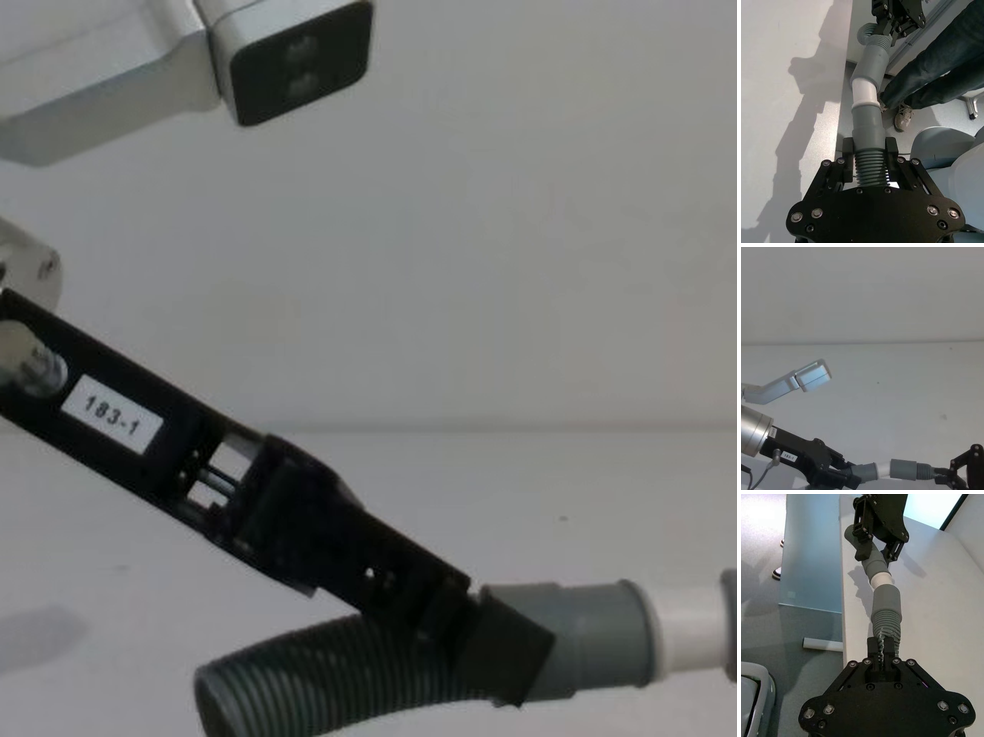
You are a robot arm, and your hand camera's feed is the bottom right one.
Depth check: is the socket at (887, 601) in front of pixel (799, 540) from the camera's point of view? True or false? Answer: true
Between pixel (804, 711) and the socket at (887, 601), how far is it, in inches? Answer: About 5in, straight-line.
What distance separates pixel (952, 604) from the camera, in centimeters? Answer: It's 49cm away.
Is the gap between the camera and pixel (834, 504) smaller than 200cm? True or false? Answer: true
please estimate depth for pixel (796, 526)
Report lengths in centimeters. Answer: Depth: 112cm.
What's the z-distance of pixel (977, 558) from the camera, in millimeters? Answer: That's 762mm.
